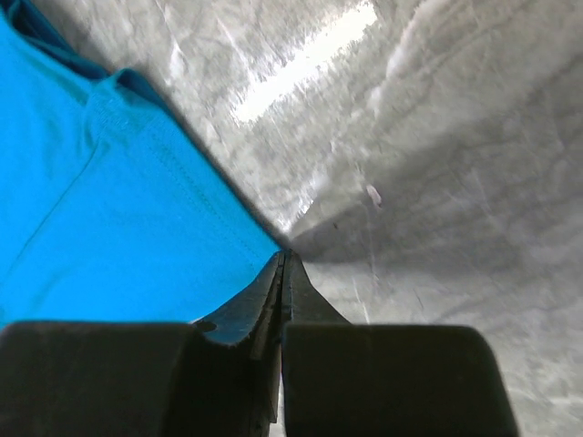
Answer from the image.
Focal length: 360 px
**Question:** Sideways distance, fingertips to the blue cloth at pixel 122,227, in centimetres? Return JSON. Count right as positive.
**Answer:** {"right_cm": -8.7}

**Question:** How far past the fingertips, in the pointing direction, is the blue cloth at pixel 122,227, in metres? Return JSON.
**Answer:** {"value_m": 0.033}

